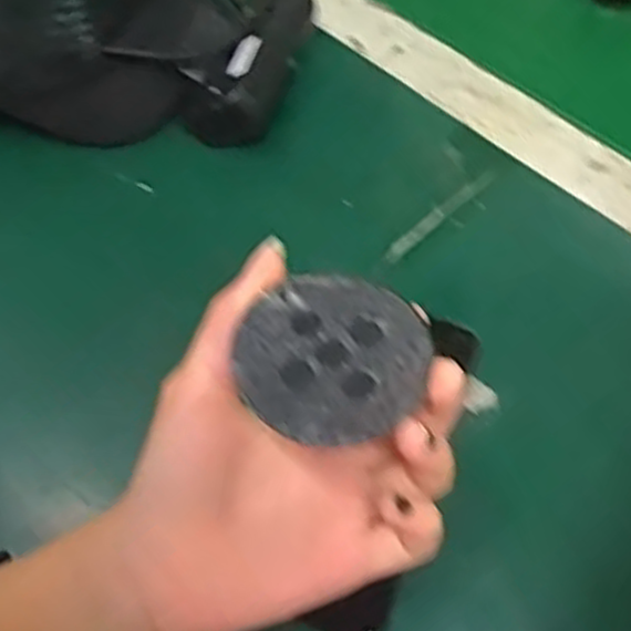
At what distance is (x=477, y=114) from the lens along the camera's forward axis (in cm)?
48.3

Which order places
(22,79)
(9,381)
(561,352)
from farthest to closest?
(9,381) → (22,79) → (561,352)

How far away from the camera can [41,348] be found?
22.67 inches

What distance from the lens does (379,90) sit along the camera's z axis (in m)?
0.497

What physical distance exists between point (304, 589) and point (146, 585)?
2.05 inches

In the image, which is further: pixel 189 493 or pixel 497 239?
pixel 497 239

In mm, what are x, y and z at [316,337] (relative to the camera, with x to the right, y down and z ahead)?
(0, 7, 272)

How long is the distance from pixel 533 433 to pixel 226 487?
186mm

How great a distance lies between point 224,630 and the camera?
27.5 cm

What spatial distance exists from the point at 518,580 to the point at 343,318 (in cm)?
18.2

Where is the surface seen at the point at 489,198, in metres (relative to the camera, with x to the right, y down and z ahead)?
(0.094, -0.062, 0.460)

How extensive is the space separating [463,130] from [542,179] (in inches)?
2.17

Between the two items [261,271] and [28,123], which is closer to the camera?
[261,271]

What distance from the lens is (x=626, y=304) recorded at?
1.382 feet

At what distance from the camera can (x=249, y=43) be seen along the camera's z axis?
1.537 ft

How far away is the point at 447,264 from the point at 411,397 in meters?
0.194

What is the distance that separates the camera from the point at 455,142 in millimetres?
479

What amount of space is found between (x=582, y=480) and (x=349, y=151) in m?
0.219

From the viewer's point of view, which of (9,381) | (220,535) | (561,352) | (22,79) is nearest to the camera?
(220,535)

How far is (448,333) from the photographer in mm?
411

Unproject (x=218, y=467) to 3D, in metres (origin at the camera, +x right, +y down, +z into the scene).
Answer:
(-0.032, 0.050, 0.279)

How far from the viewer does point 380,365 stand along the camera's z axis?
26.6 centimetres

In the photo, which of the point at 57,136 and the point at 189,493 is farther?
the point at 57,136
